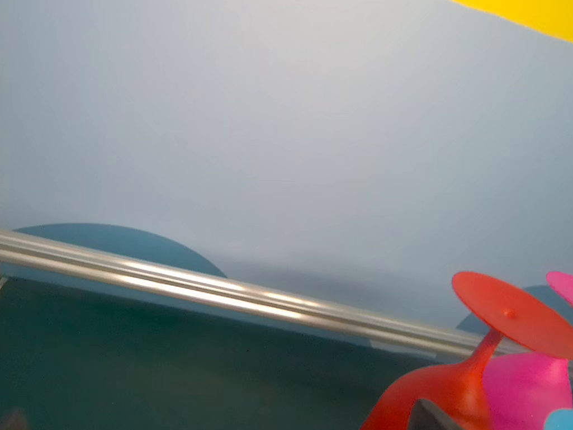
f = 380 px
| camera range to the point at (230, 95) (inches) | 17.6 |
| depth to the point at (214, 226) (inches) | 20.9 |
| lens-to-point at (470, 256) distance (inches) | 24.8 |
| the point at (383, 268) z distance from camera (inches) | 24.2 |
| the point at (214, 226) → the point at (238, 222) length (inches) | 1.4 |
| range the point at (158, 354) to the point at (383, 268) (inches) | 13.9 |
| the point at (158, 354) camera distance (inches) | 19.2 |
